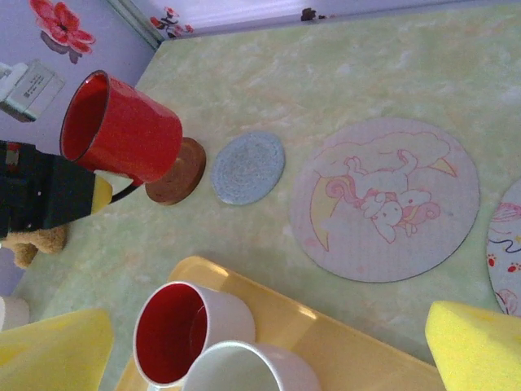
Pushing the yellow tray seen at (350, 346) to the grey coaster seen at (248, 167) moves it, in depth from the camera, farther
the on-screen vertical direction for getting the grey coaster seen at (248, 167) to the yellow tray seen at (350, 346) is down
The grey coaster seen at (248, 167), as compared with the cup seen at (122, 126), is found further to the right in the image.
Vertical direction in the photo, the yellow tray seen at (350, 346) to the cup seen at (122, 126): up.
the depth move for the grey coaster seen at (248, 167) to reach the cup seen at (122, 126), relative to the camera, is closer
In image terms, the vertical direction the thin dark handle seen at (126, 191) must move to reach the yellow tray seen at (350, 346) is down.
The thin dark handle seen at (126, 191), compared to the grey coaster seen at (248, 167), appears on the left side in the image.
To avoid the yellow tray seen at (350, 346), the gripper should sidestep left.
